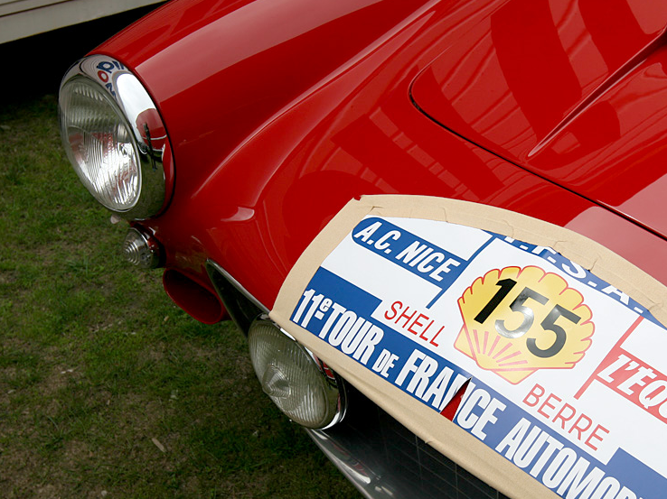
For the covered headlight lens at (116, 138) versus the masking tape border at (514, 480), closer to the camera is the masking tape border.
When the rally plaque on hood at (545, 373) and the driving lamp at (294, 377) are compared by camera distance, the farther is the driving lamp.
The range from the camera to point (29, 419) is 157cm.
Of point (560, 180) and point (77, 466), the one with the larger depth is point (77, 466).
The distance separating the rally plaque on hood at (545, 373) and the driving lamp at (294, 377) is roughly 33cm.
The distance from the camera to point (183, 495) comes out to 148cm.
Measured point to point, the covered headlight lens at (116, 138) and the masking tape border at (514, 480) are 61cm apart.
